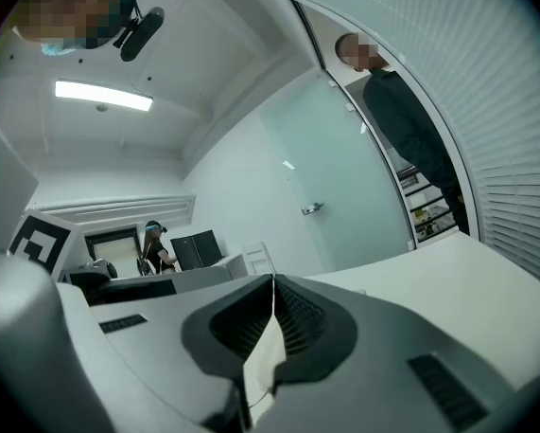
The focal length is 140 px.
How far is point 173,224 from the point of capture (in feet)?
8.115

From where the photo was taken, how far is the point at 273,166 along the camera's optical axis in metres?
1.566

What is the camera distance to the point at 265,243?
1796 mm

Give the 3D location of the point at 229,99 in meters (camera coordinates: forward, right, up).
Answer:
(1.900, -0.699, 1.912)

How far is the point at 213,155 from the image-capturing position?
2.106m

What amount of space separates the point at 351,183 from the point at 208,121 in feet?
8.520

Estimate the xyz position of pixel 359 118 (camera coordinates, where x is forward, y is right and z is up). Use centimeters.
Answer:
(99.7, 82.1, 88.6)

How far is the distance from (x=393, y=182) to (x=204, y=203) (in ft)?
8.566

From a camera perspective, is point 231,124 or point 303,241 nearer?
point 303,241

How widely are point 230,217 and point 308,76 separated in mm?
2076

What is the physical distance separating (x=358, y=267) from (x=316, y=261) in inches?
42.96

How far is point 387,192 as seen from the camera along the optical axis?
3.304 ft

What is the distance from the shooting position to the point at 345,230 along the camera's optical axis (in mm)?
1252

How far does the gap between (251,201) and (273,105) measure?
4.004 ft

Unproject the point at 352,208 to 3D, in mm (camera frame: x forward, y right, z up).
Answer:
(1191, 753, 62)

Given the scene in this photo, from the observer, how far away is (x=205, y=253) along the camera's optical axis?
1827 mm

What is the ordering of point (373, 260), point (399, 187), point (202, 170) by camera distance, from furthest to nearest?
point (202, 170) → point (373, 260) → point (399, 187)

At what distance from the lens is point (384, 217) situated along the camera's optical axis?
1.051 m

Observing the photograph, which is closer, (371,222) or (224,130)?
(371,222)

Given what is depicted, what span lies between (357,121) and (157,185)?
10.689ft

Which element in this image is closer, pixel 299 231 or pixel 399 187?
pixel 399 187

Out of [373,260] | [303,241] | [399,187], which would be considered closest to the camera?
[399,187]

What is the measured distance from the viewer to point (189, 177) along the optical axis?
2.556m
